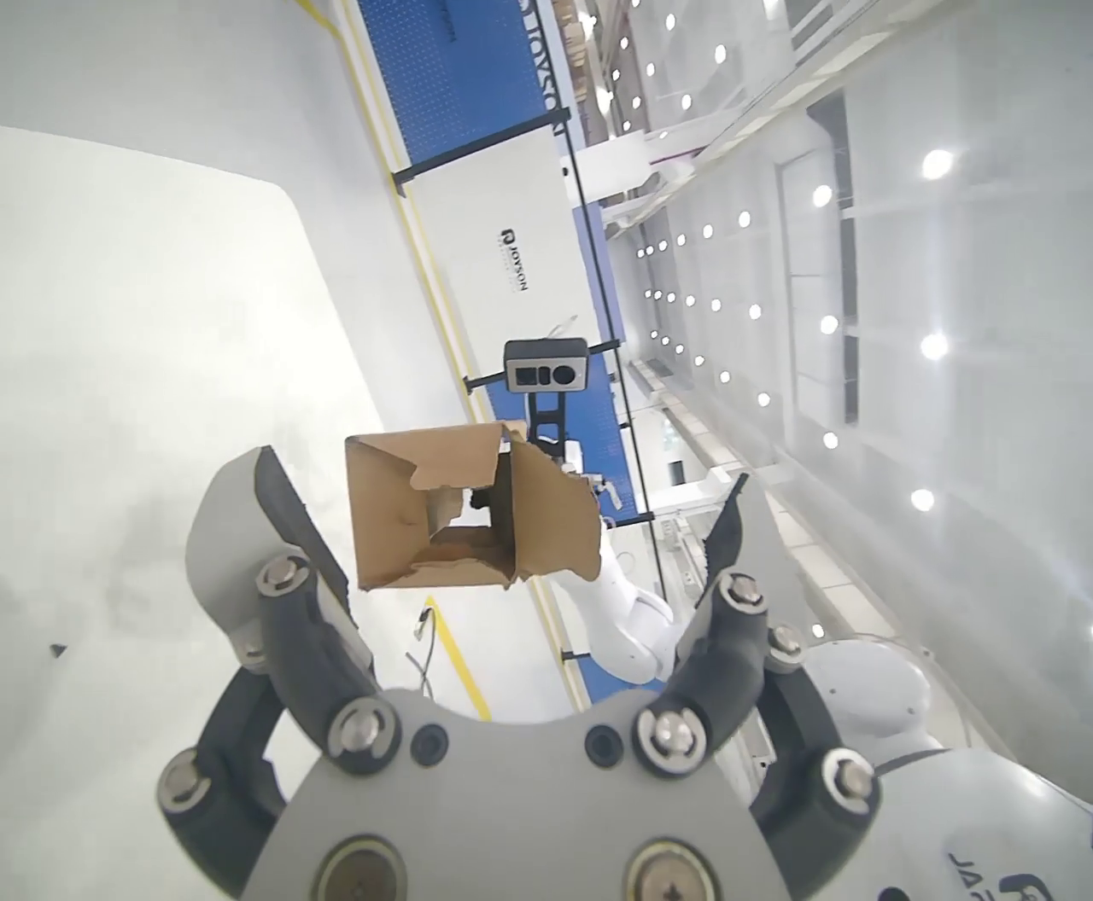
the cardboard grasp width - 77 mm
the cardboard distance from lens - 222 mm
